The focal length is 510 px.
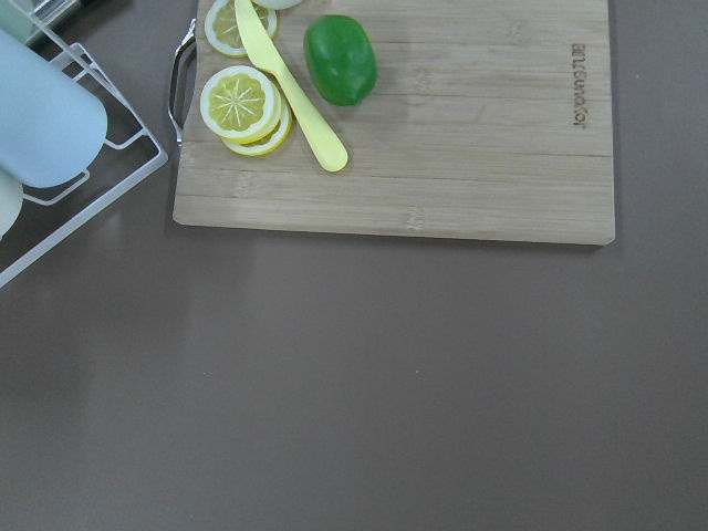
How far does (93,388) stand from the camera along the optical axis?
15.56 inches

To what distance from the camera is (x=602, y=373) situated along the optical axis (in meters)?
0.372

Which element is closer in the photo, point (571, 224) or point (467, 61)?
point (571, 224)

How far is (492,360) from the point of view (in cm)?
37.9

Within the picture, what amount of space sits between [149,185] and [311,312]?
170 millimetres

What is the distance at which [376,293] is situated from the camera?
0.392 metres

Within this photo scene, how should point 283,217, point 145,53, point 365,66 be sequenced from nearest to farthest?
point 365,66
point 283,217
point 145,53

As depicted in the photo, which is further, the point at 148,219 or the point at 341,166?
the point at 148,219

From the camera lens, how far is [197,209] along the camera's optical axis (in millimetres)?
398

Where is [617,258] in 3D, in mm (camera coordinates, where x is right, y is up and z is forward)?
(197, 8, 385)

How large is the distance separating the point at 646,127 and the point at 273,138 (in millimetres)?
290

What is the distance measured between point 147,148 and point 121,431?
0.737 ft

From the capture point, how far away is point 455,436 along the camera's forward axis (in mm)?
371

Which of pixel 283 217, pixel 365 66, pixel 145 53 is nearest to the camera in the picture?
pixel 365 66

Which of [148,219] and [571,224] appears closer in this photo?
[571,224]

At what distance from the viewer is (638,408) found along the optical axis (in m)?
0.366

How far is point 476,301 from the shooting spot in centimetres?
38.7

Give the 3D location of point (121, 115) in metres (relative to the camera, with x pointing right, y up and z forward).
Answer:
(-0.194, 0.127, 0.428)

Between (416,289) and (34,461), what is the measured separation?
31.8 cm

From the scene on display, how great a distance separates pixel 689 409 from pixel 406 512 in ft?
0.702

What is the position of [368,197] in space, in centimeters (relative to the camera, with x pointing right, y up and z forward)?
(1.1, 5.4, 39.1)

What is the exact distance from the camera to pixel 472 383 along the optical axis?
0.377m

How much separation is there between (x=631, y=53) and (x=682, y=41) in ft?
0.136
